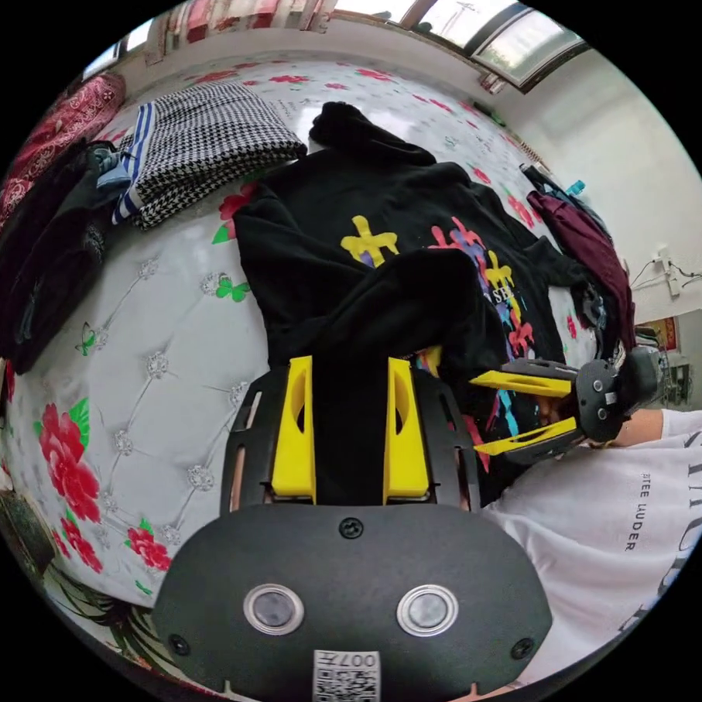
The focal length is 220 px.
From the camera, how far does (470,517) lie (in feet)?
0.146

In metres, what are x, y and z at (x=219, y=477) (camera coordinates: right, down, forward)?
(-0.149, 0.141, 0.192)

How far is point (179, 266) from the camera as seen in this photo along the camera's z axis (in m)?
0.216

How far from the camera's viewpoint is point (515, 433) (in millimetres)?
287

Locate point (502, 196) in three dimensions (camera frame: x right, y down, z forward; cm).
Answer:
(45.2, -47.0, 46.0)

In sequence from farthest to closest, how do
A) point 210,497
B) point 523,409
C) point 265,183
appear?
point 523,409 > point 265,183 > point 210,497

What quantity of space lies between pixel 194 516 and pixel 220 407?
5.83 inches

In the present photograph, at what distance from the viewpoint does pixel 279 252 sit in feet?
0.736

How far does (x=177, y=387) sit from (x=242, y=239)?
0.187 metres

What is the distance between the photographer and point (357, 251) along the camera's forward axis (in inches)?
10.57

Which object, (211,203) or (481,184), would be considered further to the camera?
(481,184)

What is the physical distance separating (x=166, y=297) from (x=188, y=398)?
12.8 cm

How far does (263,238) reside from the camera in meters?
0.222

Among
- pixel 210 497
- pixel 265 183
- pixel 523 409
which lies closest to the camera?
pixel 210 497

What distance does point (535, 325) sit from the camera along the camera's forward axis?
34.4 cm

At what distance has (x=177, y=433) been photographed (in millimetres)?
187

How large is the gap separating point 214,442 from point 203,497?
0.073 m

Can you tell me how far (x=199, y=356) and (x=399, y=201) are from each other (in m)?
0.368

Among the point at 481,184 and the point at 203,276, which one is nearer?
the point at 203,276

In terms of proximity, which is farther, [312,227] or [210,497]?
[312,227]

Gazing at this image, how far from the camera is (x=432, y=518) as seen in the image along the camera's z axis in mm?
46

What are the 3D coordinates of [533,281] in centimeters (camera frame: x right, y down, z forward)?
(40.3, -15.9, 36.4)

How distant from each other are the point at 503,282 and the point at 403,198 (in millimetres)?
236
